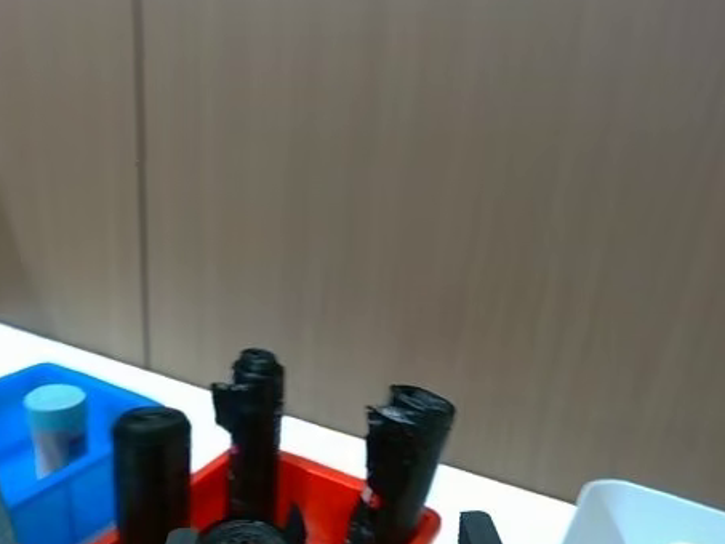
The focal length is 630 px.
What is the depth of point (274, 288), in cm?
67.4
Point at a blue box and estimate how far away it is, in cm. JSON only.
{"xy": [56, 509], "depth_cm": 46.1}
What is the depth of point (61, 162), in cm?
74.7
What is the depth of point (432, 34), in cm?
52.8
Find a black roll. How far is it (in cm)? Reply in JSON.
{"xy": [149, 436], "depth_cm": 34.5}
